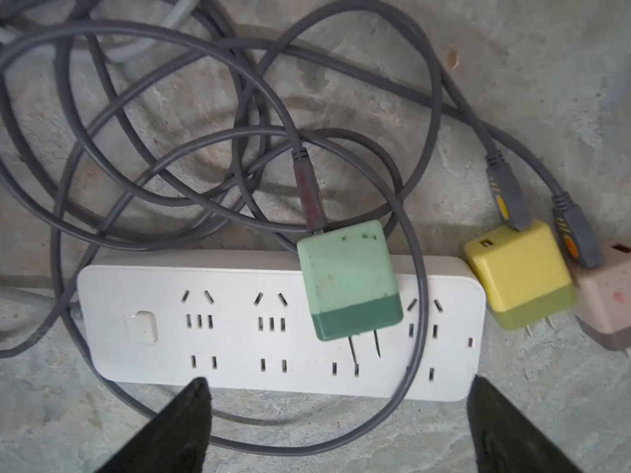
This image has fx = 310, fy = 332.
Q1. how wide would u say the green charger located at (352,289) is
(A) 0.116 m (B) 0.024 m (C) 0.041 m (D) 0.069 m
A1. (C) 0.041 m

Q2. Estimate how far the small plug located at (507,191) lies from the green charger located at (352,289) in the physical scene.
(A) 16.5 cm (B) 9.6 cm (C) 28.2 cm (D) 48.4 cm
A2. (B) 9.6 cm

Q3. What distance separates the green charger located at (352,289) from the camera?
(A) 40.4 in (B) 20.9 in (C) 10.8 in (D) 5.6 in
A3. (D) 5.6 in

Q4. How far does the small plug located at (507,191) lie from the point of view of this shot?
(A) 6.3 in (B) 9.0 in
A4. (A) 6.3 in

